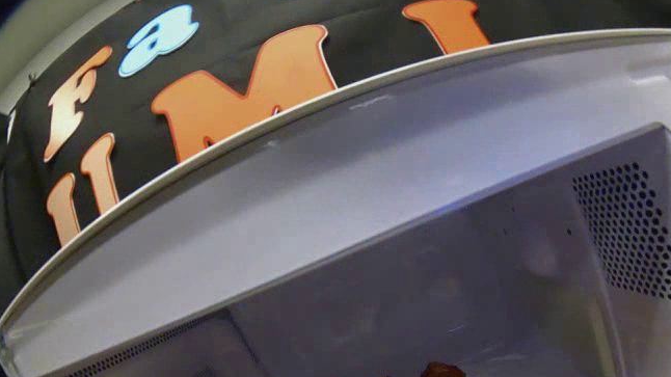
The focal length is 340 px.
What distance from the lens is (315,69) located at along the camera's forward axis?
0.55 meters

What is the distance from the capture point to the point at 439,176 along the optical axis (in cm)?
6.6

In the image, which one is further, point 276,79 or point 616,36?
point 276,79

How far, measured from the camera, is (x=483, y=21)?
1.781 feet

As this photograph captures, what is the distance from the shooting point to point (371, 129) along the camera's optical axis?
0.231 feet

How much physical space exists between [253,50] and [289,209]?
62.1 cm

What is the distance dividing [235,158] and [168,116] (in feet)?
1.97

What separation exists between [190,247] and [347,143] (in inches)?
1.78

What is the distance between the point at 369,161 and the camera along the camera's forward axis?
69 mm

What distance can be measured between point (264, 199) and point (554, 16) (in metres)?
0.80

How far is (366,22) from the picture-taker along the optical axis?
22.39 inches

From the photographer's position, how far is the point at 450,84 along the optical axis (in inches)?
2.74

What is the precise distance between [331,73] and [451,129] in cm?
52.8

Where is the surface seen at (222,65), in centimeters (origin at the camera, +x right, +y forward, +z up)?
(-23.1, 58.5, 27.3)

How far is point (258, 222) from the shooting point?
0.232 feet

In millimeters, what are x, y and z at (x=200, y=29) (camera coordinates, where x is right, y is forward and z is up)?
(-329, 631, 415)

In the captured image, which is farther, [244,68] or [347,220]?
[244,68]

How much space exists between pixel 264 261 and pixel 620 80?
10.6 centimetres

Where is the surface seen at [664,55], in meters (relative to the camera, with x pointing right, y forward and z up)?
(0.099, 0.059, 0.058)

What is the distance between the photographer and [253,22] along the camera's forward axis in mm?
606

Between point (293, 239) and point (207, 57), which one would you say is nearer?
point (293, 239)
